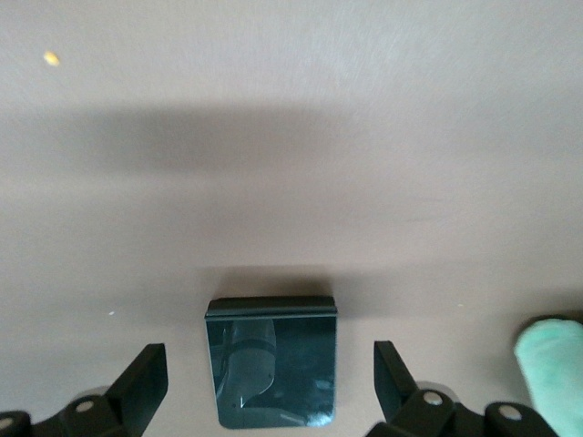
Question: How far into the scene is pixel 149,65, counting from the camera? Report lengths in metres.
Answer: approximately 0.155 m

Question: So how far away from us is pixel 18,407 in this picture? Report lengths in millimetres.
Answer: approximately 218 mm

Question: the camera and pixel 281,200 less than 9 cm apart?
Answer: no

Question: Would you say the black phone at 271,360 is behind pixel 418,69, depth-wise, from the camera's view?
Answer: yes

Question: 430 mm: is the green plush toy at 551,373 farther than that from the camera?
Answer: no

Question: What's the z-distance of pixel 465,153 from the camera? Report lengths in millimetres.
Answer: approximately 172 mm

